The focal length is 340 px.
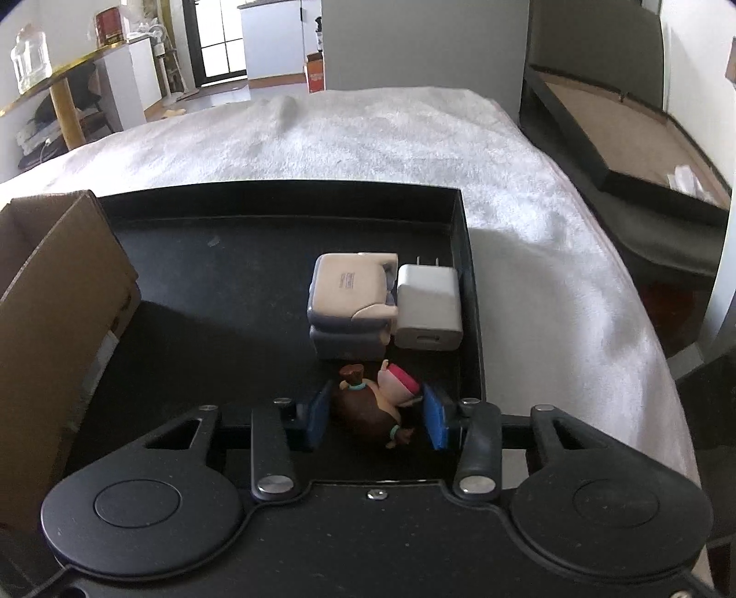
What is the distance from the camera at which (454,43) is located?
107.7 cm

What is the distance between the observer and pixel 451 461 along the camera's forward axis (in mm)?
139

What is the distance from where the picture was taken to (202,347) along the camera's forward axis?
0.18 metres

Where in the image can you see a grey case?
(351, 299)

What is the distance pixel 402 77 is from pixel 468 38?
0.34 meters

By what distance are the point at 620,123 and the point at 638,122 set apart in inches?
3.37

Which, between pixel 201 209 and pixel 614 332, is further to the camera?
pixel 201 209

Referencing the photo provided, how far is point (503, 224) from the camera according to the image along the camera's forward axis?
250 mm

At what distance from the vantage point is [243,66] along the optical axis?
231.1 cm

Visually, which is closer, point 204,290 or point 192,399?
point 192,399

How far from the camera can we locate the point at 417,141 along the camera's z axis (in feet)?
1.15

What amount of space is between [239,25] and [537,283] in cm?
319.0

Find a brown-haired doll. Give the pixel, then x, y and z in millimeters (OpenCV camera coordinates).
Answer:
(375,405), at (0, 38, 120)

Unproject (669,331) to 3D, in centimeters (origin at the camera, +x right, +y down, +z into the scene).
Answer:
(44.1, 4.6, 37.4)

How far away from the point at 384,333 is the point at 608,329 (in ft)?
0.45

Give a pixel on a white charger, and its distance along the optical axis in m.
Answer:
[430,305], 0.174 m

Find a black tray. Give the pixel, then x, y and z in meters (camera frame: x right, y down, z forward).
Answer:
[229, 275], at (-0.099, -0.017, 0.215)

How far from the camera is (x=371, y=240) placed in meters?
0.23

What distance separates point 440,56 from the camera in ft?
3.69

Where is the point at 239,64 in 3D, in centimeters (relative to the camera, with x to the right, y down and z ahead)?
(-120.1, -207.8, 229.4)

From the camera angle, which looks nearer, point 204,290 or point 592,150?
point 204,290
